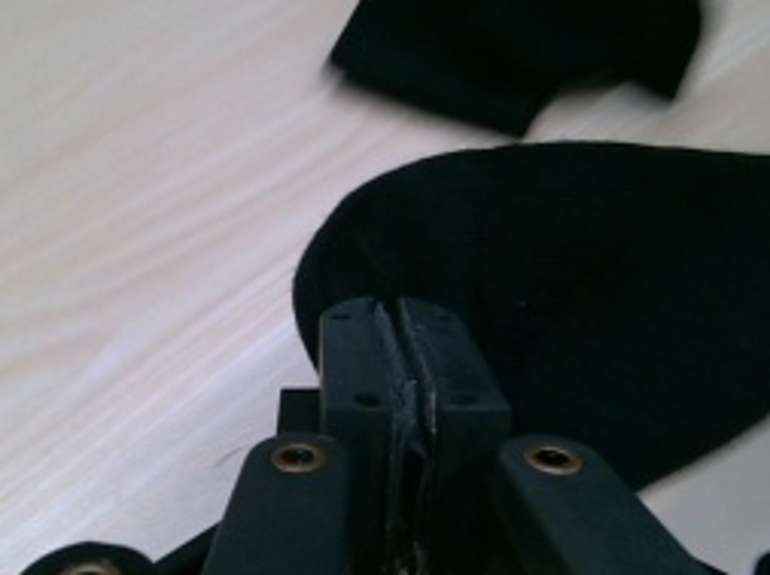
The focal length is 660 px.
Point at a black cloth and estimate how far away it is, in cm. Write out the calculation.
Position in the image: (473, 34)
Edges: (336, 47), (695, 47)
Size in pixels = 695 - 336 = 359 px
Real size: about 13.6 cm
Distance = focal length * real size / size in pixels = 660 * 13.6 / 359 = 25.0 cm
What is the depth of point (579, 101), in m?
0.27
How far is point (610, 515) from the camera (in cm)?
6.4
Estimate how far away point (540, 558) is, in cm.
6.3
